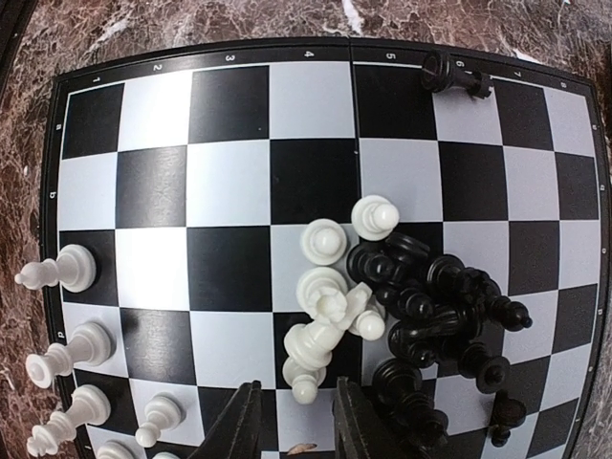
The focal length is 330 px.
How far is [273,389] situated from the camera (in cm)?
11.6

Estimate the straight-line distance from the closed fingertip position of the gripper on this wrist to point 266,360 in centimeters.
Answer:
2.6

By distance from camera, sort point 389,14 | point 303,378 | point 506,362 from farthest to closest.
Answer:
point 389,14 > point 303,378 > point 506,362

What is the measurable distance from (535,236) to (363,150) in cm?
8.4

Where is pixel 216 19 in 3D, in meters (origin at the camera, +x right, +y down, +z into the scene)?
(-0.039, -0.102, 0.134)

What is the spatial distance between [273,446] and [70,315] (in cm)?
10.4

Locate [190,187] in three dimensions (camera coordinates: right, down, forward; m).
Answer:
(-0.039, -0.016, 0.117)

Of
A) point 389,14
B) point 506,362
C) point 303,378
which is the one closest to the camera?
point 506,362

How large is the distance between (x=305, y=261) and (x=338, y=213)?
0.021 m

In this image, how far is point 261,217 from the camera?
0.116m

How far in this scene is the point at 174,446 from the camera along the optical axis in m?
0.116

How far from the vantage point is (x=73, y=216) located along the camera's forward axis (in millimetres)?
117

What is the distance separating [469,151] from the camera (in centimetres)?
11.6

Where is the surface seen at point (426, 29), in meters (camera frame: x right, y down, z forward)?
(0.064, -0.099, 0.133)

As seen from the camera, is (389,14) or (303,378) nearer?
(303,378)

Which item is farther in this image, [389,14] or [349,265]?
[389,14]

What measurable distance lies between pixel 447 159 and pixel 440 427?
0.309 ft

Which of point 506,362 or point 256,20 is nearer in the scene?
point 506,362

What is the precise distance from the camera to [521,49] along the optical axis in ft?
0.432

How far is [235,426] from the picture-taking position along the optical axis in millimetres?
68

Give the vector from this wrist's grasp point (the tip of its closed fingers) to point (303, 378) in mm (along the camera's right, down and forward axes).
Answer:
(2, -4, 6)

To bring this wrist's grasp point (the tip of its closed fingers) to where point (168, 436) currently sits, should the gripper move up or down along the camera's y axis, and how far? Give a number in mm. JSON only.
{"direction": "down", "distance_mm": 38}

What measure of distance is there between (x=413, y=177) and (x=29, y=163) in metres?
0.191

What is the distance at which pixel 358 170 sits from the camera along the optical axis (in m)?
0.116

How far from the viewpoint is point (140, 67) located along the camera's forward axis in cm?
11.8

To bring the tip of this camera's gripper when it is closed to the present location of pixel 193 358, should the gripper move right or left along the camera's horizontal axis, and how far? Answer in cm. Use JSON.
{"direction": "left", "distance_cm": 4.0}

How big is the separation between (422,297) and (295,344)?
0.043 metres
